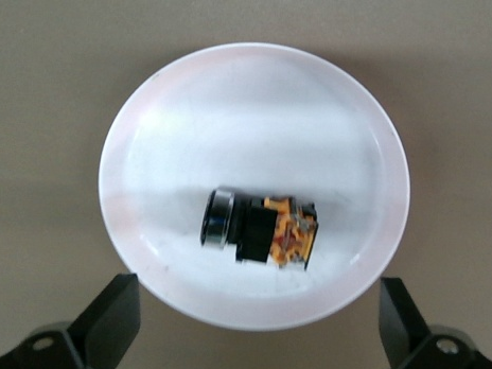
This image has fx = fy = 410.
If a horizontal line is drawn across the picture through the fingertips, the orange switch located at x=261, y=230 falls above it.
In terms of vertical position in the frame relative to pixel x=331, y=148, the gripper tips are further down.
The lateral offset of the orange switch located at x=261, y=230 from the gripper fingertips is 0.5 centimetres to the left.
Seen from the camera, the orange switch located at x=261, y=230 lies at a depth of 23.8 centimetres.
